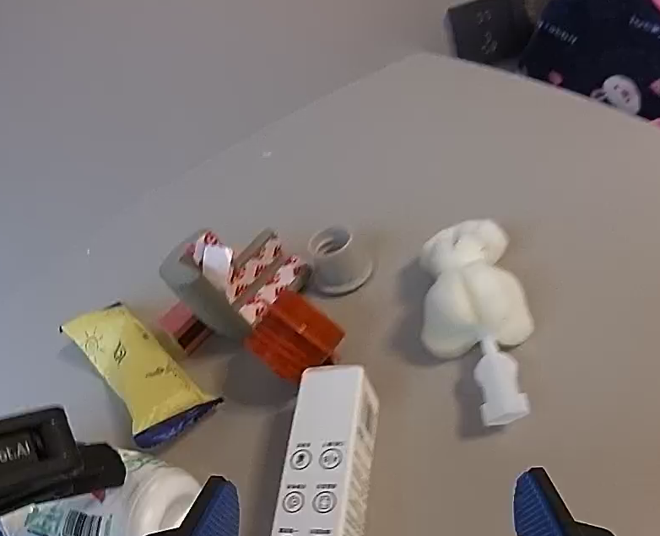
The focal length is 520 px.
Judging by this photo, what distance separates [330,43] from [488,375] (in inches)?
15.42

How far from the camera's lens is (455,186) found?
321 mm

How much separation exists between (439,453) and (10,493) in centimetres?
15.5

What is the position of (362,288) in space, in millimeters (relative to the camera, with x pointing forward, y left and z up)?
(276, -17, -11)

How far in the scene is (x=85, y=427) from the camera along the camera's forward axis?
268mm

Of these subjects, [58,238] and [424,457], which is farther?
[58,238]

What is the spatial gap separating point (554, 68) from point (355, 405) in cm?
47.1

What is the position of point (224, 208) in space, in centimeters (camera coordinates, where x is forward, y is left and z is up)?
(39.2, 8.1, 4.7)

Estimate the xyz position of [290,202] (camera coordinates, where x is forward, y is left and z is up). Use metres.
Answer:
(0.367, 0.028, 0.047)

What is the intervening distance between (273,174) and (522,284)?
22.9 centimetres

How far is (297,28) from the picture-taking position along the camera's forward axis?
0.456m

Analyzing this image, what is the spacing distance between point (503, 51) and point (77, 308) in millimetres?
528

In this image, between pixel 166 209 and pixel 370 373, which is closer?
pixel 370 373

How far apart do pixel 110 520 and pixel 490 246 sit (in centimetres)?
20.8

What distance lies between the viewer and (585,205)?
10.71 inches

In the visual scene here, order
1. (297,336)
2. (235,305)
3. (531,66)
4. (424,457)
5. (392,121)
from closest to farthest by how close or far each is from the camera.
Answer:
(424,457)
(297,336)
(235,305)
(392,121)
(531,66)

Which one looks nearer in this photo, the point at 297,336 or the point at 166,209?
the point at 297,336

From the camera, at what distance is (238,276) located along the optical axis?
10.37 inches

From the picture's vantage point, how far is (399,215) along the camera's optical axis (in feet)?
1.030

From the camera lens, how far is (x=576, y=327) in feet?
0.702

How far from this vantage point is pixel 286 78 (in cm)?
47.6

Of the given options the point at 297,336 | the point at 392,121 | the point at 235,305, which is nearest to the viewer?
the point at 297,336

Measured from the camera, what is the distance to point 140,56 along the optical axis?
40.3 centimetres
